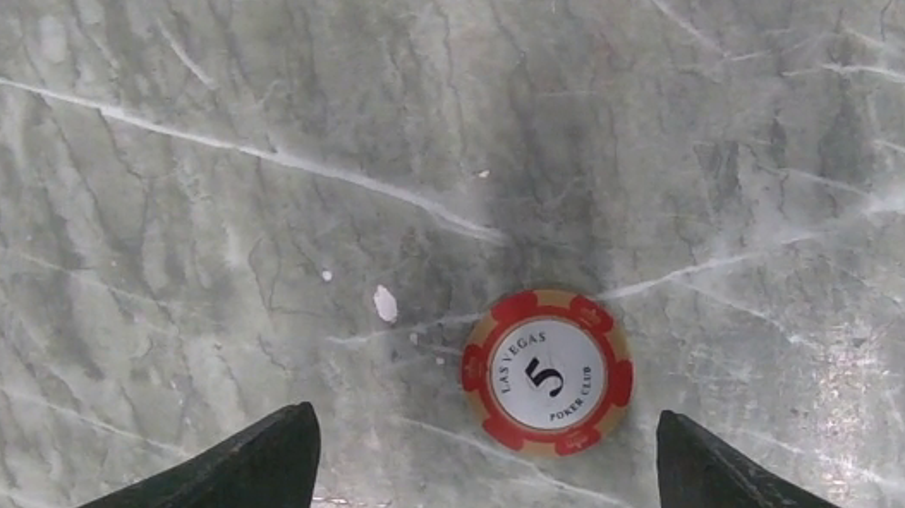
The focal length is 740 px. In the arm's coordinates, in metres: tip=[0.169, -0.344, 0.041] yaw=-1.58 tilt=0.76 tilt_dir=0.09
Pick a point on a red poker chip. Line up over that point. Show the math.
Red poker chip: at (545, 361)
Going straight down, the gripper lands at: (500, 401)
Offset right in the image ≈ 0.010 m
Offset up in the image ≈ 0.010 m
Image right, in the arm's axes = (cos(yaw), sin(yaw)) = (cos(-1.58), sin(-1.58)) = (-0.009, -1.000)
Image up, in the arm's axes = (-sin(yaw), cos(yaw)) = (1.000, -0.009)
Move = offset right × image right + offset up × image up = 0.010 × (-0.009, -1.000) + 0.010 × (1.000, -0.009) = (0.010, -0.010) m
Target = tip + move = (0.169, -0.344) + (0.010, -0.010) = (0.179, -0.354) m
Distance to move = √(0.010² + (-0.010)²) = 0.014 m
Lined up to begin with (within 0.02 m)? 0.014 < 0.02, so yes
